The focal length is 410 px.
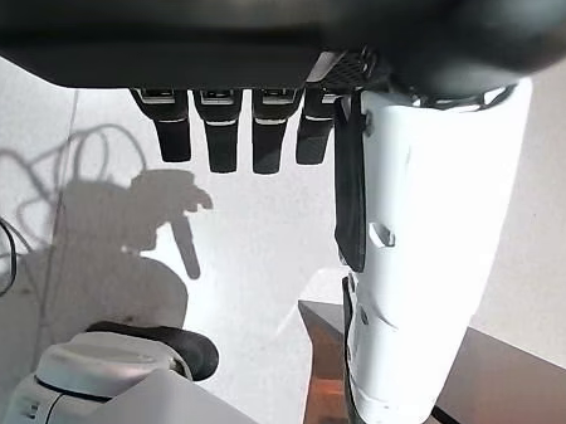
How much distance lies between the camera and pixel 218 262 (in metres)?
0.59

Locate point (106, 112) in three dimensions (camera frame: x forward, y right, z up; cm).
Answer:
(55.8, -25.2, 14.1)

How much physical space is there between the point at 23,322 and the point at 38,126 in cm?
25.8

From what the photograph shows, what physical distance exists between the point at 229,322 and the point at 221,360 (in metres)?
0.05

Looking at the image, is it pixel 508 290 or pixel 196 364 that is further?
pixel 508 290

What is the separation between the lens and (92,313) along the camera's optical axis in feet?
1.72

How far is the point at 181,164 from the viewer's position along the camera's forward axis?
1.920 feet

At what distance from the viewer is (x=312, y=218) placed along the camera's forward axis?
0.65 meters

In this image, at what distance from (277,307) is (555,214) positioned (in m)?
0.57

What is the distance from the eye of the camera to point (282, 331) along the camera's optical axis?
60.7 cm

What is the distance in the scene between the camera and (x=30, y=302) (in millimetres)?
502

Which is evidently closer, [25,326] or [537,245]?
[25,326]

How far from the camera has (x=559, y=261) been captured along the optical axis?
0.79m

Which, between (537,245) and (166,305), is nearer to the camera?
(166,305)

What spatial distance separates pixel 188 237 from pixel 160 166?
109 mm

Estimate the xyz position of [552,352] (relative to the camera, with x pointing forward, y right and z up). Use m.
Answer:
(0.765, 0.471, -0.247)

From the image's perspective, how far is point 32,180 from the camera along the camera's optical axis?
517 mm

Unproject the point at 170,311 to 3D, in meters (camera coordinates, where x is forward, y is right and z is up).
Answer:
(0.558, -0.156, -0.138)

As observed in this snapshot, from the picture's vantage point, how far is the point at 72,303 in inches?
20.39

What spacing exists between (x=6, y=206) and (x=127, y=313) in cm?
21.0

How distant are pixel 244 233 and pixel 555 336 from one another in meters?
0.59
